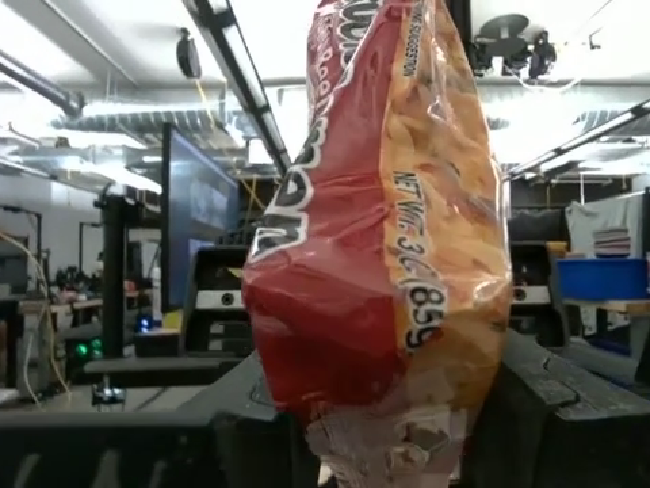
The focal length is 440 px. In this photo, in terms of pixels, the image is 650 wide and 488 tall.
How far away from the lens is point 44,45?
11.862 ft

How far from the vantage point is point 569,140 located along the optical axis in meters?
4.258

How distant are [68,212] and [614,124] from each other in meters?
5.848

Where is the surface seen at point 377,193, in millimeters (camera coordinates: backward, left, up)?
(-71, -9, 8)

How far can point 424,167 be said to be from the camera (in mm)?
74

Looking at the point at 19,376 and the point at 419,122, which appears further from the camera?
the point at 19,376

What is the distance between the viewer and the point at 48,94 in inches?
154.29

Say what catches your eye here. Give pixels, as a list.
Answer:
- red packet [377,258]

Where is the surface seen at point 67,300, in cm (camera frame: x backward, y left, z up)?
(-448.5, 255.2, -56.0)

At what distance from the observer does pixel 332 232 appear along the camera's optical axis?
68mm

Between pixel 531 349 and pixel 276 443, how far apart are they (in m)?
0.047

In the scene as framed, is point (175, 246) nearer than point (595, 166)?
Yes

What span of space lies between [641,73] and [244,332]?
4748 millimetres

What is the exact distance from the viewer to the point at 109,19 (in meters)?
3.310

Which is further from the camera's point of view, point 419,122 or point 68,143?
point 68,143

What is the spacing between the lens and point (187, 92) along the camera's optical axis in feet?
13.562

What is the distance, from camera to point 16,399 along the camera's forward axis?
381.7 centimetres

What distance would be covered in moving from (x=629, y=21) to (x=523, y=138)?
138.4 centimetres
